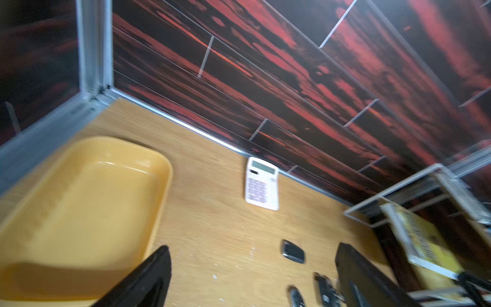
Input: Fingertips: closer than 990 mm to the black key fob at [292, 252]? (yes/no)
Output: yes
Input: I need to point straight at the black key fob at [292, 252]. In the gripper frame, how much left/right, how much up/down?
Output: 111 mm right, then 344 mm down
